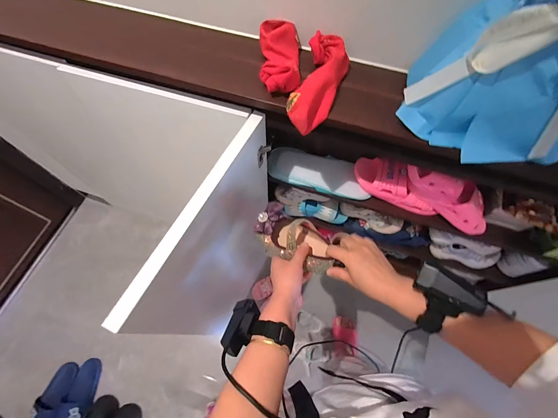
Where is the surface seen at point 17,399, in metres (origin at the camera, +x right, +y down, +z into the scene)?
(-1.000, 0.731, 1.018)

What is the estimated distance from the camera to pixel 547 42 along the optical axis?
288 mm

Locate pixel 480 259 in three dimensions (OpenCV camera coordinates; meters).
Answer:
(0.621, 0.155, 0.820)

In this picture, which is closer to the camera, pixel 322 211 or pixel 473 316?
pixel 473 316

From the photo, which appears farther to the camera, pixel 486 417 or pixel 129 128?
pixel 129 128

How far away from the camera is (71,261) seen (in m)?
1.255

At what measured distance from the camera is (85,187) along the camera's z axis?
1.377m

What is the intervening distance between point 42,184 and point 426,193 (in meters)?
1.591

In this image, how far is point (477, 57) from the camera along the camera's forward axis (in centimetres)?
32.8

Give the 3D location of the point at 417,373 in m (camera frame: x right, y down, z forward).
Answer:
(0.592, 0.703, 1.136)

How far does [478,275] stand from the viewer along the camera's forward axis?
88.7 centimetres

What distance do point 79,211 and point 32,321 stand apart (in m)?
0.545

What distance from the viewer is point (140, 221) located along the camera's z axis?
1392 millimetres

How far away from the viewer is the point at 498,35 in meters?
0.307

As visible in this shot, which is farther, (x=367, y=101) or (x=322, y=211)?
(x=322, y=211)

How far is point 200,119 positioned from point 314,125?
867 millimetres

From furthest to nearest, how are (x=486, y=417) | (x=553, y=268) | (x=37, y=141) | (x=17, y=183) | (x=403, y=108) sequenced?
(x=17, y=183)
(x=37, y=141)
(x=553, y=268)
(x=403, y=108)
(x=486, y=417)

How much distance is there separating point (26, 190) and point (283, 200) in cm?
123.3

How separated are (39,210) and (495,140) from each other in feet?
5.714

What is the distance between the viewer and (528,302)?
75.8 cm

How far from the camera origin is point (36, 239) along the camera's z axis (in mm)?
1312

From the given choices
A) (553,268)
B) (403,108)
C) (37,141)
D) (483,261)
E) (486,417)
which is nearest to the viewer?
(486,417)

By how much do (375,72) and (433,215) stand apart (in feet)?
1.230
